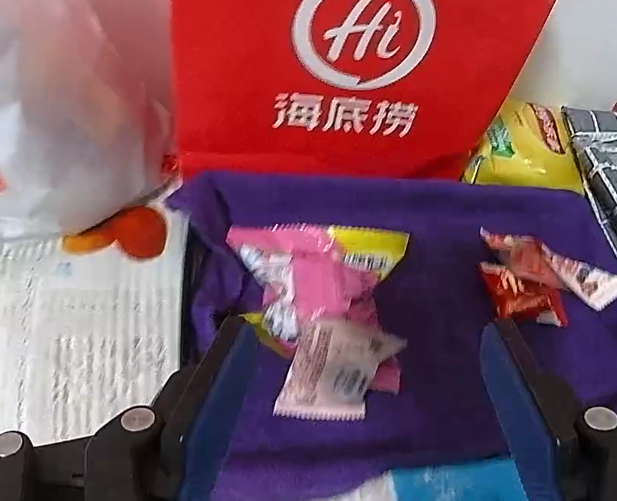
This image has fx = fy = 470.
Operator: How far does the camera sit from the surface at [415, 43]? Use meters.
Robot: 0.258 m.
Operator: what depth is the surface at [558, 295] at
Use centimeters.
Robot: 32.4 cm.
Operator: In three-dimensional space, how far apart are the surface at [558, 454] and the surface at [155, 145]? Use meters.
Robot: 0.334 m.
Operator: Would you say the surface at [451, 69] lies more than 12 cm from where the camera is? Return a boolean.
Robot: True
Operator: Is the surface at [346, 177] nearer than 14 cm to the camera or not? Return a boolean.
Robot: False
